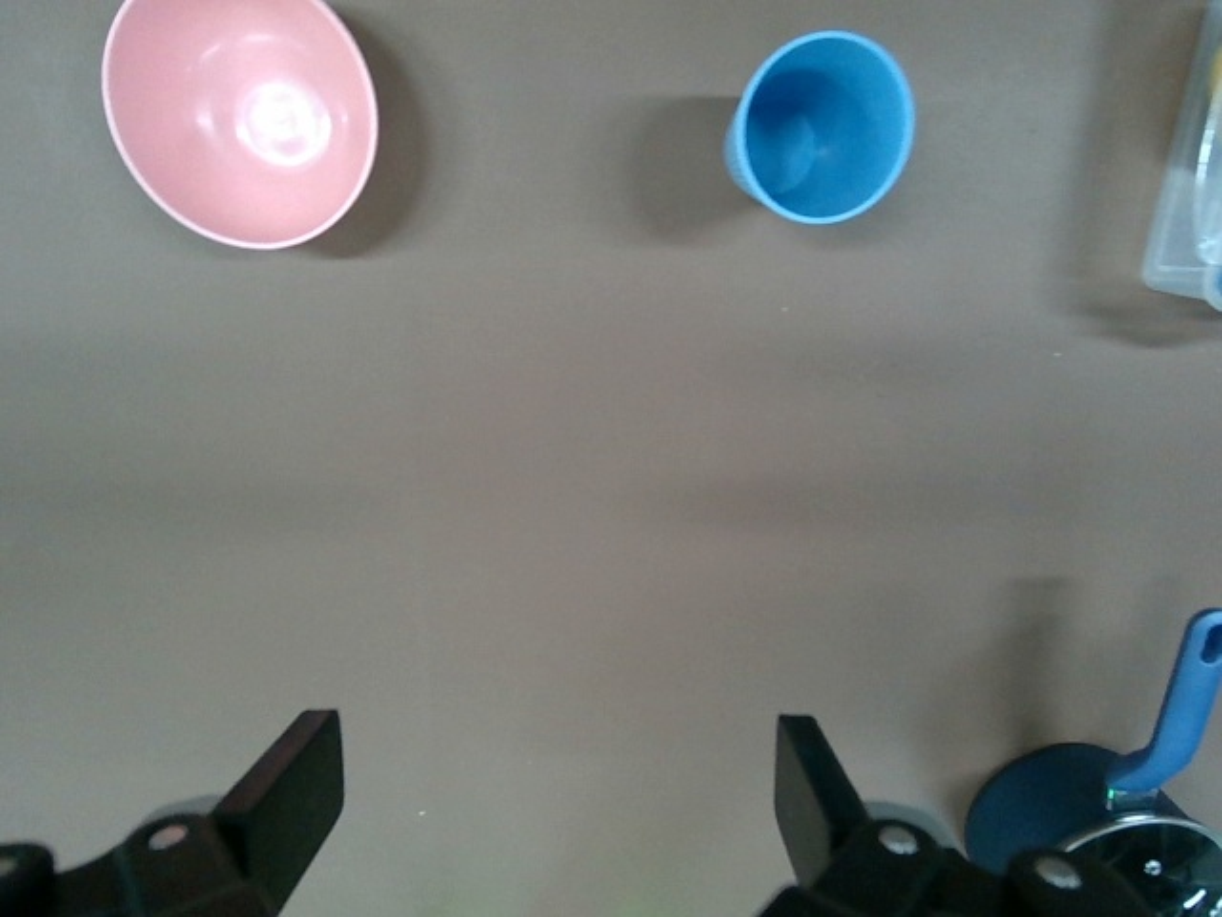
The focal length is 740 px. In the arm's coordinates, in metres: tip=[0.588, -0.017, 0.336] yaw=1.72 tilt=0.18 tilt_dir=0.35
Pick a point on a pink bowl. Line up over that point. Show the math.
Pink bowl: at (239, 104)
Going straight down, the gripper lands at: (574, 403)
Error right in the image ≈ -0.185 m
Error up in the image ≈ 0.181 m
Image right, in the arm's axes = (cos(yaw), sin(yaw)) = (cos(1.72), sin(1.72)) = (-0.149, 0.989)
Image up, in the arm's axes = (-sin(yaw), cos(yaw)) = (-0.989, -0.149)
Move = error right × image right + error up × image up = -0.185 × (-0.149, 0.989) + 0.181 × (-0.989, -0.149) = (-0.151, -0.210) m
Target = tip + move = (0.588, -0.017) + (-0.151, -0.210) = (0.437, -0.227) m
Length of the move = √((-0.151)² + (-0.210)²) = 0.259 m
Lined up before the move (within 0.02 m)? 0.259 ≥ 0.02, so no
